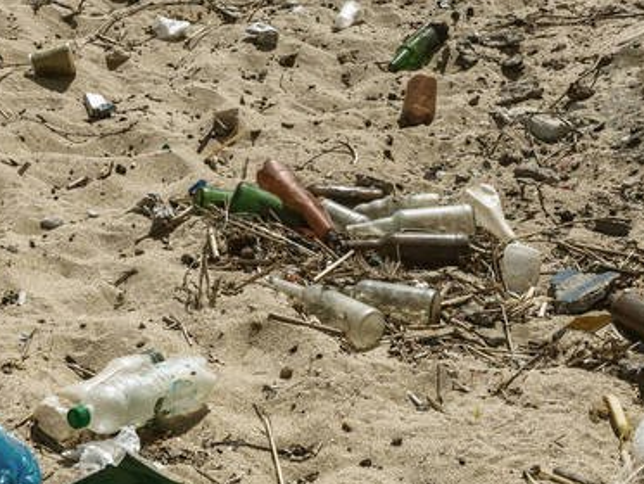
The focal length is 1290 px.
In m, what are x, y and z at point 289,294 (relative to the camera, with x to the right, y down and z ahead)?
(-0.10, 0.16, 3.98)

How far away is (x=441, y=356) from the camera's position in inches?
146

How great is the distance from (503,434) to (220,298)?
104 centimetres

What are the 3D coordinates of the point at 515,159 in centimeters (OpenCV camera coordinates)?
(72, -31, 481)

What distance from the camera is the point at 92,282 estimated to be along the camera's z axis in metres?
3.98

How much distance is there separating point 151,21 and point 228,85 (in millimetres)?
718

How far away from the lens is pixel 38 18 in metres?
5.69

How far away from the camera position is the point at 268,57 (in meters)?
5.54

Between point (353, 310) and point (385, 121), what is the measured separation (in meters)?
1.48

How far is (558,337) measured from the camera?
3.81 metres

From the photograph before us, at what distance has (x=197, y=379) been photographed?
3.42m

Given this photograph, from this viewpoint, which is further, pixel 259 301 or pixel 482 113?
pixel 482 113

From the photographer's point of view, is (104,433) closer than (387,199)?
Yes

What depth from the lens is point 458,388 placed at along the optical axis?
3.55 meters

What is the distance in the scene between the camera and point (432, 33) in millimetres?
5574

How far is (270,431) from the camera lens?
3.36m

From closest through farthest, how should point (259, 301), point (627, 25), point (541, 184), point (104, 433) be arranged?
point (104, 433) < point (259, 301) < point (541, 184) < point (627, 25)

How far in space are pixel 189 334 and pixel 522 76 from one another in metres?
2.27

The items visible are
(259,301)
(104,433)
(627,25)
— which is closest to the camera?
(104,433)

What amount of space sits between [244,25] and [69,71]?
91cm

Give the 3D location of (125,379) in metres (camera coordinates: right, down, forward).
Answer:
(-0.51, 0.35, 3.36)

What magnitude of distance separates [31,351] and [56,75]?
76.2 inches

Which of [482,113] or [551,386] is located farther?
[482,113]
